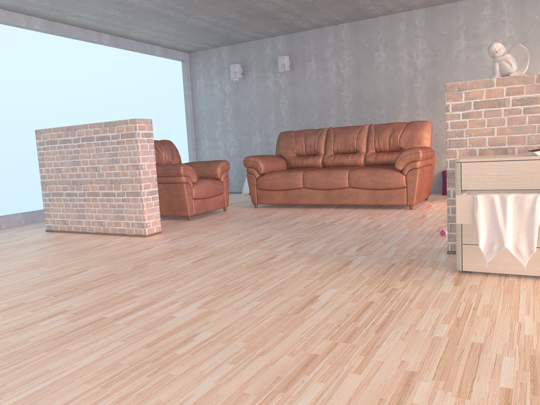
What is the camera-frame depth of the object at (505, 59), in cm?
274.8
